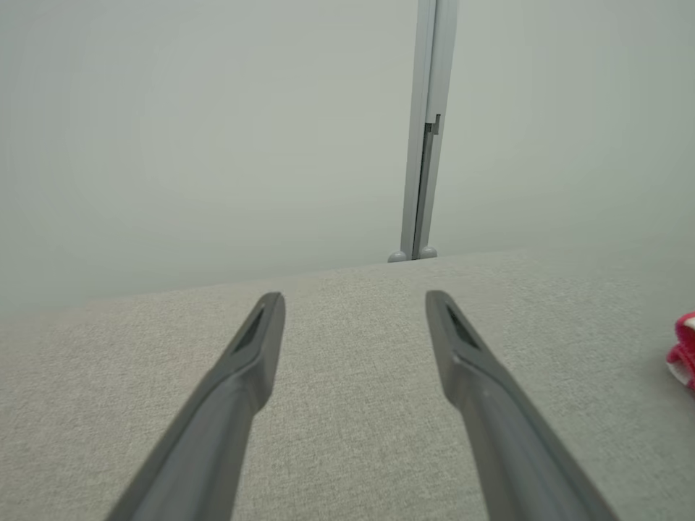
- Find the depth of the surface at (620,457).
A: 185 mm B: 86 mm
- A
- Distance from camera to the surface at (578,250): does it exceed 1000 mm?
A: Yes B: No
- B
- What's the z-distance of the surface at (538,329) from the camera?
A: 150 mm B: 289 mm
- B
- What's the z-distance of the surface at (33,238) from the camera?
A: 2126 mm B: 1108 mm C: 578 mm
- C
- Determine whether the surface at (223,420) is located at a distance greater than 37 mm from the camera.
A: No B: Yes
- B
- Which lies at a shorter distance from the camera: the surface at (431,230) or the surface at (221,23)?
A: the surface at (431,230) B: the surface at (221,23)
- B
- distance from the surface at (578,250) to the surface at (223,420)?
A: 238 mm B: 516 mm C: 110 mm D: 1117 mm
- B
